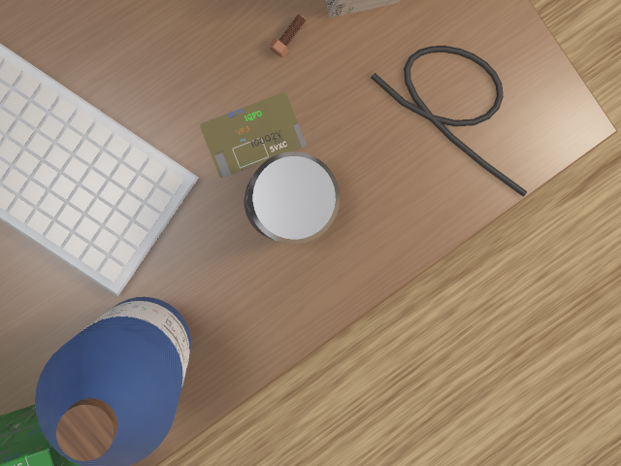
Next, the distance between the keyboard at 22,144 and the bolt at 286,37. -> 10.0 in.
Estimate the camera's range to the keyboard at 22,144. -> 27.6 in.
Is point 381,412 located more distant from the camera compared to the card at 252,134? Return a boolean. -> True
Please compare the bolt at 286,37 and point 143,337 and say which is nearer to the camera. -> Point 143,337.
what's the real distance the card at 252,134 to point 381,412 -> 30.8 in.
Point 42,442 is how far from the camera? -> 21.3 in.
between point 360,384 and point 166,235 which is further from camera -> Point 360,384.
Estimate the distance from the camera to point 148,307. -> 25.8 in.
